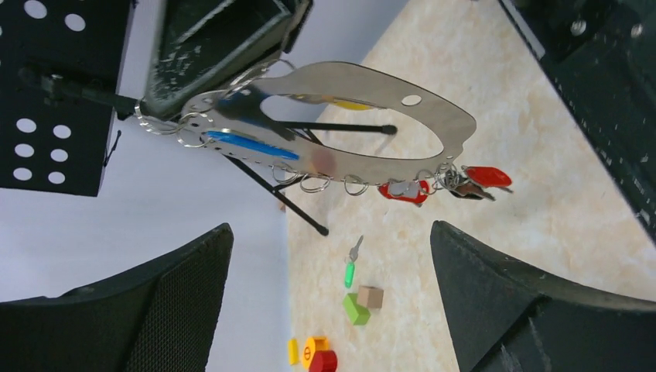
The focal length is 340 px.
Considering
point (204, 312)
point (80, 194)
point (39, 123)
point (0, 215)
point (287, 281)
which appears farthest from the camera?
point (287, 281)

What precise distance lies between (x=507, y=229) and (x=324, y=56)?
587 millimetres

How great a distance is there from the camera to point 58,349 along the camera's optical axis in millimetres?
55

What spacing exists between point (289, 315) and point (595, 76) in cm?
73.9

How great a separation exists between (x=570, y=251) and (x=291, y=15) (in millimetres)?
333

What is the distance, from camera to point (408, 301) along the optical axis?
49.1cm

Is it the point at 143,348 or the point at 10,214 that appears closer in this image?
the point at 143,348

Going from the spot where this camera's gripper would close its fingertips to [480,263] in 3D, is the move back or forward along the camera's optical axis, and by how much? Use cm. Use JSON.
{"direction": "back", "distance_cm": 5.0}

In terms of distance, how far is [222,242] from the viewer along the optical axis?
133 millimetres

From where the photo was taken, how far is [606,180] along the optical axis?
310 mm

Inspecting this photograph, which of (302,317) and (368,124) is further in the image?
(302,317)

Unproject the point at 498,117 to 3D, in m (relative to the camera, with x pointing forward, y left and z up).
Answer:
(0.422, -0.210, 0.087)

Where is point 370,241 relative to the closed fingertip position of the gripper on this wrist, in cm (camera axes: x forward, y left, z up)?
(44.6, -6.7, -7.9)

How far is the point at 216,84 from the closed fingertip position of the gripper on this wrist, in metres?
0.09

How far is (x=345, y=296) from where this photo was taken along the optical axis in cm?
63.0

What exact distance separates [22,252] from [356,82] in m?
0.79

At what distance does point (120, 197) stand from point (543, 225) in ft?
2.74

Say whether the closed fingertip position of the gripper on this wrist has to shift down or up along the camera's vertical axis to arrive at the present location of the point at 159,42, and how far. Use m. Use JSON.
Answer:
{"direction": "up", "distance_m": 0.087}

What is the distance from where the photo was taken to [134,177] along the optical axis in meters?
0.81

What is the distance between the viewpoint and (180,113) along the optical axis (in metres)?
0.16

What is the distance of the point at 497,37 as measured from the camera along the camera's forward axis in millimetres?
448

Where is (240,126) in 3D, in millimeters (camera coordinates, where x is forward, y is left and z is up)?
(161, 45, 29)

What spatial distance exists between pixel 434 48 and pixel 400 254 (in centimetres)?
34.3

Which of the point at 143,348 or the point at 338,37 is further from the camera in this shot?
the point at 338,37

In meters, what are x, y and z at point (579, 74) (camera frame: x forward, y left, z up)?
(0.348, -0.259, 0.118)

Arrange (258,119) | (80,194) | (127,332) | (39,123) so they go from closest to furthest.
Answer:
(127,332) → (258,119) → (39,123) → (80,194)

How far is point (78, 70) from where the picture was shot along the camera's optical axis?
0.50m
